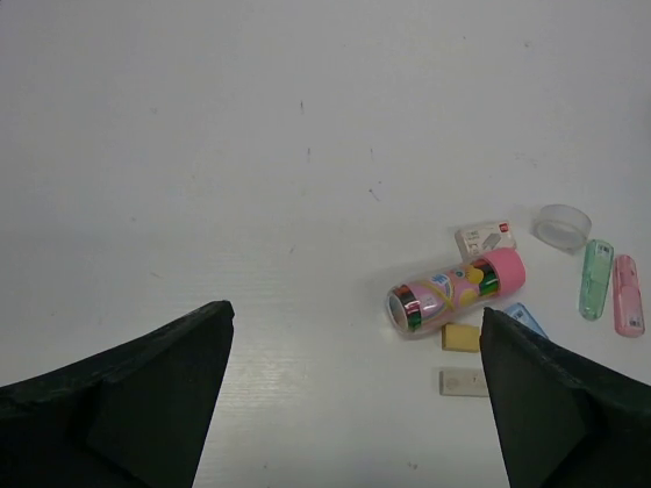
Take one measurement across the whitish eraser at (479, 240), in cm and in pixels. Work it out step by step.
Actual size: about 5.4 cm
Endpoints: (458, 245), (510, 233)
Apparent size = sqrt((510 - 458)^2 + (245 - 233)^2) = 53 px
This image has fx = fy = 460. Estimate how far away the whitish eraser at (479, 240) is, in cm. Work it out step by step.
Distance = focal length * actual size / apparent size = 460 * 5.4 / 53 = 46.9 cm
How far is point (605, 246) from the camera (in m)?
0.465
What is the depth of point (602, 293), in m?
0.449
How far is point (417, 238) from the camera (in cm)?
44.1
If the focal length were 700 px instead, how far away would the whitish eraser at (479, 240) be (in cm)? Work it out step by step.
Distance = focal length * actual size / apparent size = 700 * 5.4 / 53 = 71.3 cm
